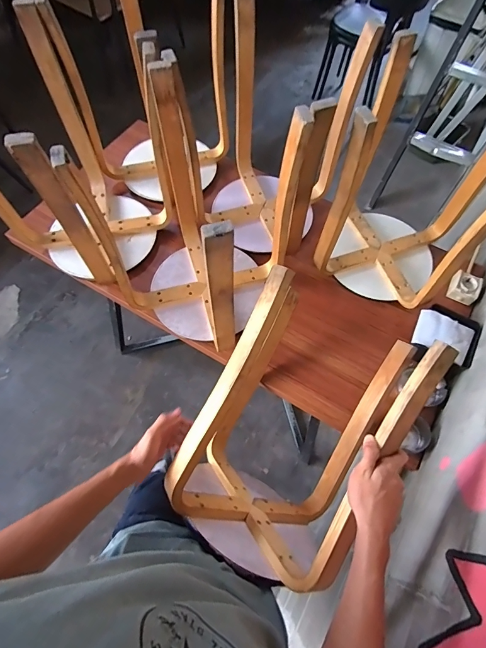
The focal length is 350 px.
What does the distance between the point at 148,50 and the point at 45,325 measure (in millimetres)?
1398

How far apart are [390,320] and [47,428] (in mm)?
1409

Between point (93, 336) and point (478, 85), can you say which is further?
point (478, 85)

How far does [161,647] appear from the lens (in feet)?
0.781

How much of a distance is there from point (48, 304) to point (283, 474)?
1357 millimetres

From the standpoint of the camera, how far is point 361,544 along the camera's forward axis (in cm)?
42.8

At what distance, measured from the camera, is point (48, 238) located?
0.946 metres

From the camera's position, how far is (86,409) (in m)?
1.509

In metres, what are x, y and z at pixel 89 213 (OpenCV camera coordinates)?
(-0.247, -0.177, 0.563)

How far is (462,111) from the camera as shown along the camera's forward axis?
2.209 meters

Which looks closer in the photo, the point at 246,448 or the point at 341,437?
the point at 341,437

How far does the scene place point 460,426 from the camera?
674 millimetres

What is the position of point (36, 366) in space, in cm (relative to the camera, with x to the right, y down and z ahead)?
(-94.2, 19.4, 160.1)

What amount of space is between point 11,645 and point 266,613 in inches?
16.55

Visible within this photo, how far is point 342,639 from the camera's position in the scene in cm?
39.0

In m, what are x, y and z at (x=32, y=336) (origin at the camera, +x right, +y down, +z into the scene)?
(-0.989, 0.058, 1.650)

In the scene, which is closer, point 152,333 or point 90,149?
point 90,149

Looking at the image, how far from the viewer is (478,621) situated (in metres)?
0.416

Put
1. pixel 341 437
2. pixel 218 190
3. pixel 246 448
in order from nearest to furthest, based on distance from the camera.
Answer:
1. pixel 341 437
2. pixel 218 190
3. pixel 246 448

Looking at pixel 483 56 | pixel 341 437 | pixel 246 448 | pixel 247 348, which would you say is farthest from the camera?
pixel 483 56

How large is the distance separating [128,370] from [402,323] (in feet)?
3.840

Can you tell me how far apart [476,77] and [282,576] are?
271.8cm

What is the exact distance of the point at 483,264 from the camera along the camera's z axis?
101.6 centimetres
